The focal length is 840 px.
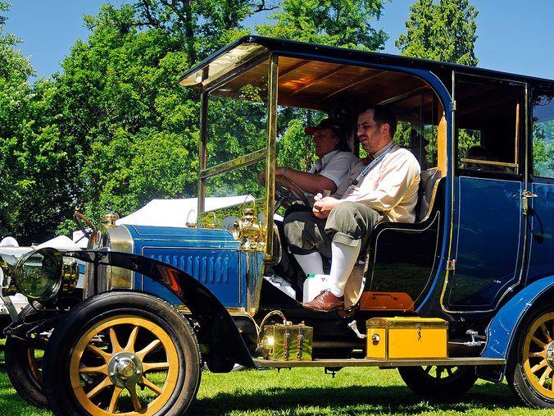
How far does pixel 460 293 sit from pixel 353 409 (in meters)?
1.30

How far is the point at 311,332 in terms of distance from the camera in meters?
5.91

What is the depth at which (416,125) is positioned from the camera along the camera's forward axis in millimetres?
7163

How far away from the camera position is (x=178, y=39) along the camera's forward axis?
35.3 meters

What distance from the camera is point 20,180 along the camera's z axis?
41.4 metres

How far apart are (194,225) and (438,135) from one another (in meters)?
2.25

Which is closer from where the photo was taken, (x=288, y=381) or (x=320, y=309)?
(x=320, y=309)

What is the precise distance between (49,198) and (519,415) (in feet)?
128

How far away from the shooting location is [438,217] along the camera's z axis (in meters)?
6.68

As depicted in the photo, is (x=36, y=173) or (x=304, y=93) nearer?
(x=304, y=93)

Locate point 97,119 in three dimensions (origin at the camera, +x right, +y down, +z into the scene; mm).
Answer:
(-8299, -4078, 39281)

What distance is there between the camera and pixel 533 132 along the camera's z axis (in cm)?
711

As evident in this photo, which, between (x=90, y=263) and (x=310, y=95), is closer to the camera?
(x=90, y=263)

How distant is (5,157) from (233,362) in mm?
37051

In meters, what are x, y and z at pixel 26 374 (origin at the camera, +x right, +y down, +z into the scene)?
(-1.93, 1.28, 6.50)

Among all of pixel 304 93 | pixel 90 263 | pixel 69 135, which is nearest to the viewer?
pixel 90 263

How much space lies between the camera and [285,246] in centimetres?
654

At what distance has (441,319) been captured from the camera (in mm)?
6678

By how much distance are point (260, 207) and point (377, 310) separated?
1.30m

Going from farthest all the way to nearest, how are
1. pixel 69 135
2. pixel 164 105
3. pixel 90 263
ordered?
pixel 69 135 > pixel 164 105 > pixel 90 263

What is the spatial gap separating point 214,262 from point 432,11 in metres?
45.2

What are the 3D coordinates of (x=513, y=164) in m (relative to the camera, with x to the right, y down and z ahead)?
(1.99, -0.37, 7.02)

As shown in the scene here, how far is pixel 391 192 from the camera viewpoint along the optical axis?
254 inches
